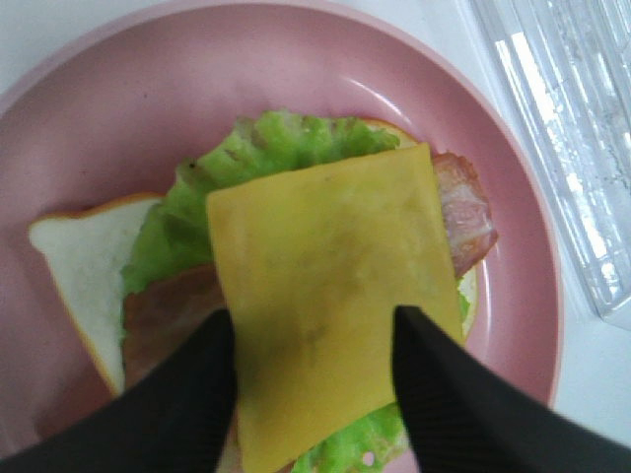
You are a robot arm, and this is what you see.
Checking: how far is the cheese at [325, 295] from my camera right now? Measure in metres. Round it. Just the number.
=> 0.13
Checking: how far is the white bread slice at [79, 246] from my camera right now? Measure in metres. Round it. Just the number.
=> 0.13
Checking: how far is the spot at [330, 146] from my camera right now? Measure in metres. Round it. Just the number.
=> 0.16
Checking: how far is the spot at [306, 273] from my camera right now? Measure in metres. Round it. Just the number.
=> 0.13
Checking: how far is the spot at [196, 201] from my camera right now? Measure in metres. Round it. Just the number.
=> 0.14
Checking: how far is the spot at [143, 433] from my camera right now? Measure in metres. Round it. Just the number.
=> 0.07
